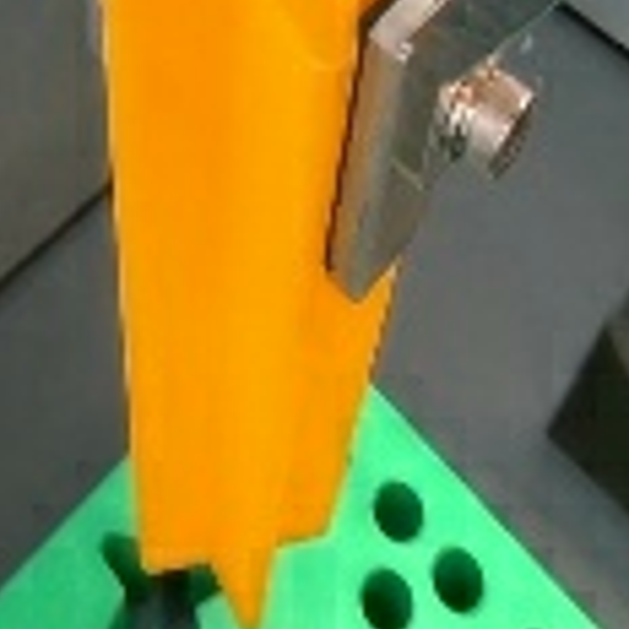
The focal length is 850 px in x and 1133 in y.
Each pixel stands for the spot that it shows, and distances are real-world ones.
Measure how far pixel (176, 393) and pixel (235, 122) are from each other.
Somewhere around 5.7 centimetres.
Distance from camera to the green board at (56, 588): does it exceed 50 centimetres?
No
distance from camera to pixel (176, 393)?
Depth: 17.6 centimetres.
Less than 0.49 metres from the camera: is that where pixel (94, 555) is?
Yes
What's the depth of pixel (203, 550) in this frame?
About 21.6 centimetres from the camera.
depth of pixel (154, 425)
18.1 centimetres, roughly.
